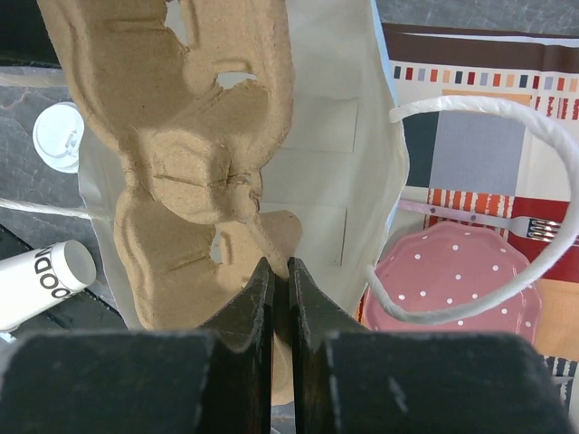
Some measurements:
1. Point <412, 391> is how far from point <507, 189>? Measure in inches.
17.9 inches
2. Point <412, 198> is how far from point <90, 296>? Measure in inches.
17.1 inches
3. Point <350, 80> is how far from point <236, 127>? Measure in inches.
12.8 inches
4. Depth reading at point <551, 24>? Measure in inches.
15.6 inches
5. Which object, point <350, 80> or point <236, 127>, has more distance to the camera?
Point <350, 80>
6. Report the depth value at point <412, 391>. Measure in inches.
1.2 inches
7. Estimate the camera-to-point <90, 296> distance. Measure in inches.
18.4 inches
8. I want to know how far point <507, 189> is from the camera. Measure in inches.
16.1 inches
